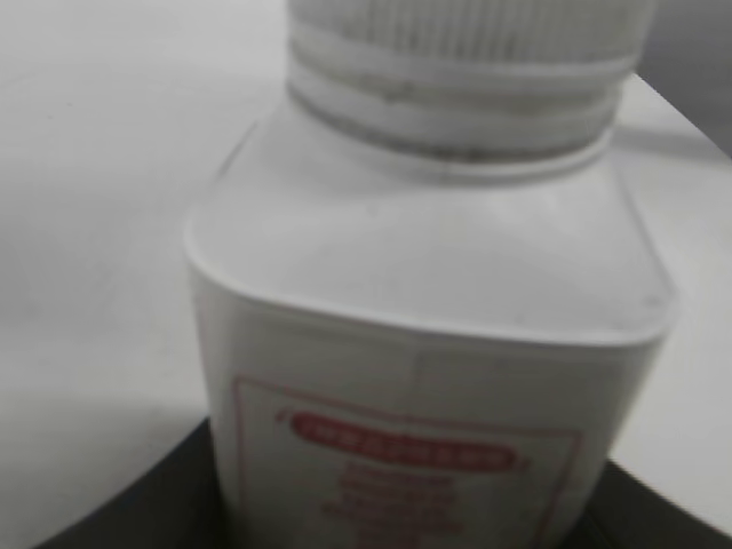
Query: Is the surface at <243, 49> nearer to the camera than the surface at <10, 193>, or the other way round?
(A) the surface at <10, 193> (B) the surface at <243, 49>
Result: A
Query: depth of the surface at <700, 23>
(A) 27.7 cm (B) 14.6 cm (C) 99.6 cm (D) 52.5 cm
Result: D
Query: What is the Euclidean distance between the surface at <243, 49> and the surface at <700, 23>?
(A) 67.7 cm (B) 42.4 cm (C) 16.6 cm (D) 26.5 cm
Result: B
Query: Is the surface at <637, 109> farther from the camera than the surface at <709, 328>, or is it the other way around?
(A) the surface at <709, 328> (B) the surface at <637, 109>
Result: B
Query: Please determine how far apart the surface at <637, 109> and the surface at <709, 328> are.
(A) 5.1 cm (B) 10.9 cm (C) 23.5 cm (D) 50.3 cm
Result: C
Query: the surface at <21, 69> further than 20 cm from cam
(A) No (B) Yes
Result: B
